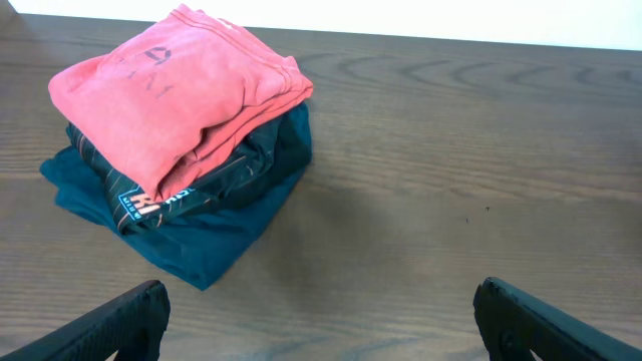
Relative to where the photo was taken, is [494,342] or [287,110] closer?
[494,342]

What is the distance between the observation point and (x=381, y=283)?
15.26 inches

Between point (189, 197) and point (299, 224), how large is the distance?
5.76 inches

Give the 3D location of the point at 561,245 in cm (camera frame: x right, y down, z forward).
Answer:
(31.3, 8.4, 42.4)

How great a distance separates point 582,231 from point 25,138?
0.787 m

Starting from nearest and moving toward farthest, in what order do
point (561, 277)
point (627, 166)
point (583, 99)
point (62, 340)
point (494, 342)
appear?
point (62, 340)
point (494, 342)
point (561, 277)
point (627, 166)
point (583, 99)

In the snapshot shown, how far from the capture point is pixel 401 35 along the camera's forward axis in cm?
62.9

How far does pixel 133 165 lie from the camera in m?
0.288

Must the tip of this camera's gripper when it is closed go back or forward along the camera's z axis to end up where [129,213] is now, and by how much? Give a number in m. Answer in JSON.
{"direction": "forward", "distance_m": 0.207}

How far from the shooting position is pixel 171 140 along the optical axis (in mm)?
291

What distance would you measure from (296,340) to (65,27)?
26.76 inches

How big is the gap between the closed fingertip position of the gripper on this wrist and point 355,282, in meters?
0.306

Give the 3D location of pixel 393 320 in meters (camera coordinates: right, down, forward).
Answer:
(0.080, 0.157, 0.366)

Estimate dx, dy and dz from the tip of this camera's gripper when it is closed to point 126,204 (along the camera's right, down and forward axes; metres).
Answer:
(-0.185, -0.012, 0.211)

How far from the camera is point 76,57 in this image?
55.3cm

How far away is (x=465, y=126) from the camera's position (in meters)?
0.519

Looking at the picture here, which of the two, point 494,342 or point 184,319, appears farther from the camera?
point 184,319

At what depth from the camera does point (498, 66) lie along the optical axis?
0.597m

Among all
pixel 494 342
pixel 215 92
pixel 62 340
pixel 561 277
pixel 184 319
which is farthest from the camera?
pixel 561 277

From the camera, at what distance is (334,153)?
1.574 feet

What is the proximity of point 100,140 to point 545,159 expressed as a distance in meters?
0.579

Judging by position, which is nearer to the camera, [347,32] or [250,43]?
[250,43]

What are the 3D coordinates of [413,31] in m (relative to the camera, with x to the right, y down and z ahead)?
(0.174, -0.288, 0.623)

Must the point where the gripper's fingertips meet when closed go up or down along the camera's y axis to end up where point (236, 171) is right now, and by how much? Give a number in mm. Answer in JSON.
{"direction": "up", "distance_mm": 43}

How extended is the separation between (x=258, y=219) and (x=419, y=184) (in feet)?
0.756

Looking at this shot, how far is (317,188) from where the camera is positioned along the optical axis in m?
0.449

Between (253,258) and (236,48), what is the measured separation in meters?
0.241
